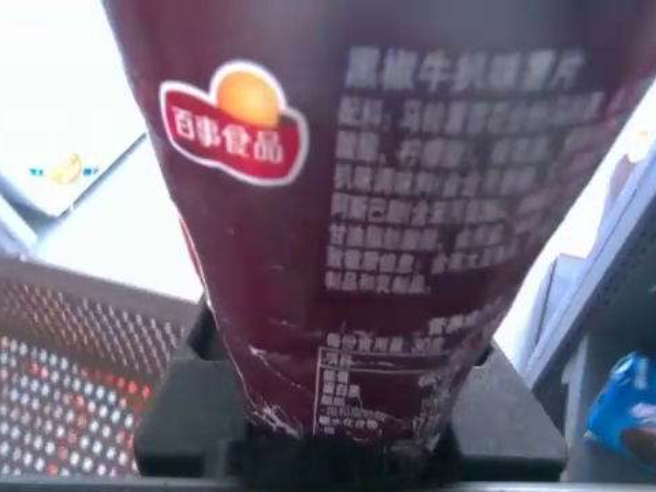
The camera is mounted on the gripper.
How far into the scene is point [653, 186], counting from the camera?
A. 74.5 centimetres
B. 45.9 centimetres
B
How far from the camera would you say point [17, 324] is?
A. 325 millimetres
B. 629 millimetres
A
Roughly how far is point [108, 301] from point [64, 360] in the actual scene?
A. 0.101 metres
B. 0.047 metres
A
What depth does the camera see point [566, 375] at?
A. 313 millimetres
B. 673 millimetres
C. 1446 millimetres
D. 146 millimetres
B
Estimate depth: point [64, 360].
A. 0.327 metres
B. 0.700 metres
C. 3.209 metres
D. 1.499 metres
A
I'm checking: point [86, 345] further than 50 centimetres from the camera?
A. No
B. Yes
A
